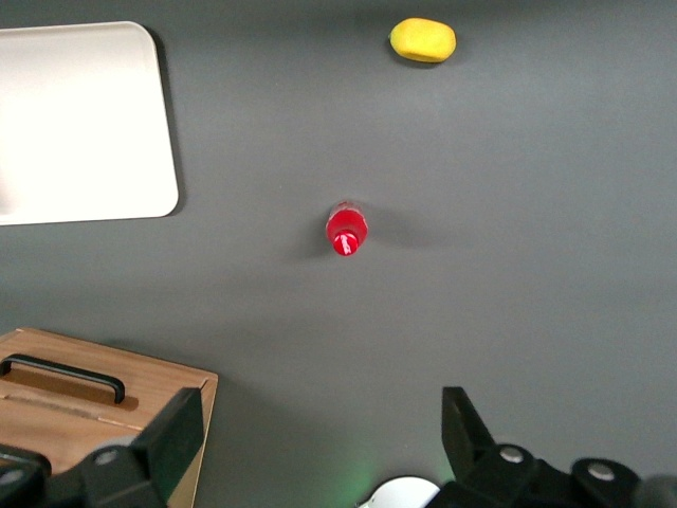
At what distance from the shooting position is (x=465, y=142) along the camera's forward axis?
580 mm

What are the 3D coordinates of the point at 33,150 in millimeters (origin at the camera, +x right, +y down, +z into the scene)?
(-461, -154, 599)

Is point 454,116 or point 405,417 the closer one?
point 454,116

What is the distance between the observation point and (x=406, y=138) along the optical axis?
1.904 feet

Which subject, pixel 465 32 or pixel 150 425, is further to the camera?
pixel 465 32

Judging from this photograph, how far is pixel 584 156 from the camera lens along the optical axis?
1.906 ft

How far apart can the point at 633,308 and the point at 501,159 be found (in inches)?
12.77

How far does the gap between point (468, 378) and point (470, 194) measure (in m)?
0.305

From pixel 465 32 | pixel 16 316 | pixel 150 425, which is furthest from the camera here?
pixel 16 316

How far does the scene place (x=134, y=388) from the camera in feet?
1.933

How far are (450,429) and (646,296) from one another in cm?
67.3

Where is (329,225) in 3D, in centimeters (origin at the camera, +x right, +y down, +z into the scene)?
(-1.7, -3.4, 48.8)

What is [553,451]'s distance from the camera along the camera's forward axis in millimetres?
708

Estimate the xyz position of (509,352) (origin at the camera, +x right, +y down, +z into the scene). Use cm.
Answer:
(27.0, 16.1, 66.2)

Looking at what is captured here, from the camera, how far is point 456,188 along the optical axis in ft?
1.957

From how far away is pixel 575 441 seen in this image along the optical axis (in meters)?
0.702

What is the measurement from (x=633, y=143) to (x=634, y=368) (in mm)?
364

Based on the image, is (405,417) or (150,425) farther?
(405,417)

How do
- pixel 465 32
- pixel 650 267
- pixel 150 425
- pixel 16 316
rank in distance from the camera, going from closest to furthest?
pixel 150 425, pixel 465 32, pixel 650 267, pixel 16 316

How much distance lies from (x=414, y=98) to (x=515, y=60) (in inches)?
5.72

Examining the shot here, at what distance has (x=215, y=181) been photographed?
23.73 inches

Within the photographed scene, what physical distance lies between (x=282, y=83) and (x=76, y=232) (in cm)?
39.3

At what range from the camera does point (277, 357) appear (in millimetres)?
673
